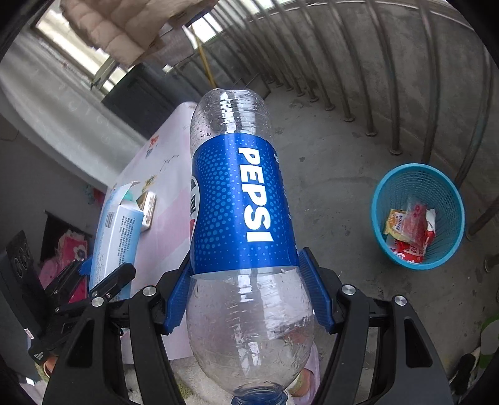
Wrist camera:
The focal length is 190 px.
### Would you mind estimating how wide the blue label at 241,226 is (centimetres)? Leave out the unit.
5.4

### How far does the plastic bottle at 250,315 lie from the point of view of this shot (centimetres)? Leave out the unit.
7.0

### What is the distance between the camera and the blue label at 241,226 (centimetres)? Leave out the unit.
8.7

